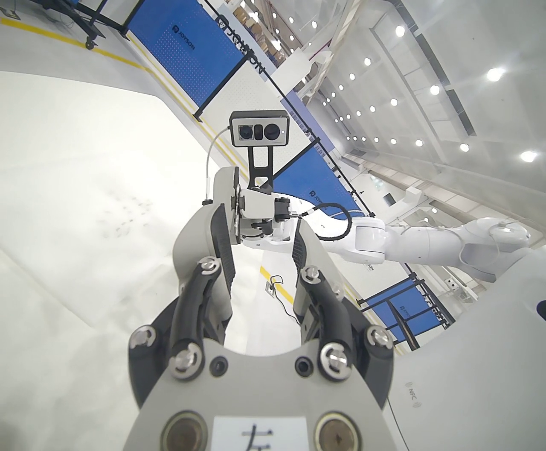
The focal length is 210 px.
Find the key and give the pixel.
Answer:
(234, 200)

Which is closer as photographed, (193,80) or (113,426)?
(113,426)

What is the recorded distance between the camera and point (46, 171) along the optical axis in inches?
9.61

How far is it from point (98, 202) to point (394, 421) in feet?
1.861

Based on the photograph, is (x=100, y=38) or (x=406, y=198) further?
(x=406, y=198)

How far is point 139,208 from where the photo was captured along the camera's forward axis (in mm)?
343

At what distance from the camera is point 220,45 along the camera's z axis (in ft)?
8.231

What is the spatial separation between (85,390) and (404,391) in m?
0.444

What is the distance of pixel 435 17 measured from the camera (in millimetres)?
3725

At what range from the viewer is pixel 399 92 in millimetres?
5438

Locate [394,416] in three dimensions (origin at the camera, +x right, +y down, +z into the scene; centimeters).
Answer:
(20.9, 30.6, 30.4)

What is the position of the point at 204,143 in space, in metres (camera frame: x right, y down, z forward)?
(-0.822, -1.119, 2.736)

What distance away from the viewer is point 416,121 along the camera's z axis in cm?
562.1

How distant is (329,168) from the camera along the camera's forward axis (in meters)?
3.078

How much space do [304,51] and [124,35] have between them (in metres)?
5.589

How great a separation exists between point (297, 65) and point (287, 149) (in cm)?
528.8

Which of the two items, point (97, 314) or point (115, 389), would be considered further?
point (97, 314)

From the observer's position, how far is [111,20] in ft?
7.801
